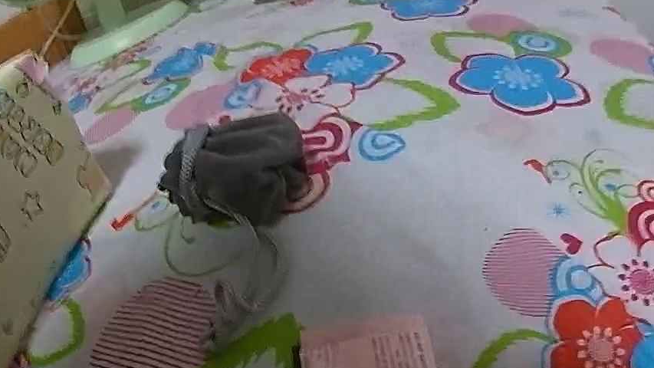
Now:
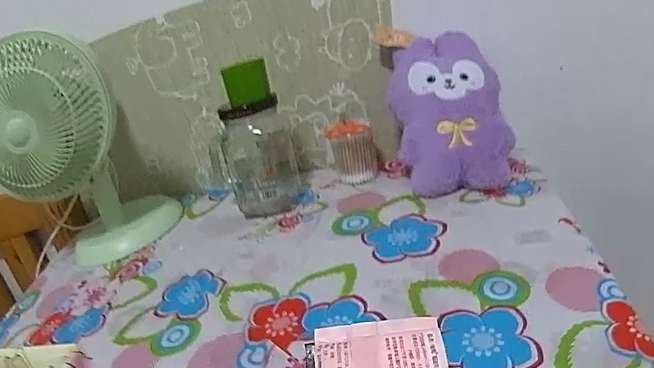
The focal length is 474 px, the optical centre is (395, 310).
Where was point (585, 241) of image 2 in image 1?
[632, 27]
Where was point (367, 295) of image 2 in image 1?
[383, 42]
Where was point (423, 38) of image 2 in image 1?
out of view
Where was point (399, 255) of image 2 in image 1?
[422, 15]
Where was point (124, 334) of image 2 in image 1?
[107, 104]
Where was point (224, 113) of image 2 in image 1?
out of view
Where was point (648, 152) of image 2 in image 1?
out of view
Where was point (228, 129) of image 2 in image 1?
out of view
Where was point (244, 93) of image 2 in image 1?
out of view
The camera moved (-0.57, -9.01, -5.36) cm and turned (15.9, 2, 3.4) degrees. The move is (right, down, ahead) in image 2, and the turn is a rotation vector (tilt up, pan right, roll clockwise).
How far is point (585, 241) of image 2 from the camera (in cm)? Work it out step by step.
In image 1: (632, 27)
Lens distortion: too large to triangulate
Estimated depth ≈ 42.8 cm
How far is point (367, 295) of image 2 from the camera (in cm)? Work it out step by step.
In image 1: (383, 42)
Lens distortion: too large to triangulate
Estimated depth ≈ 39.8 cm
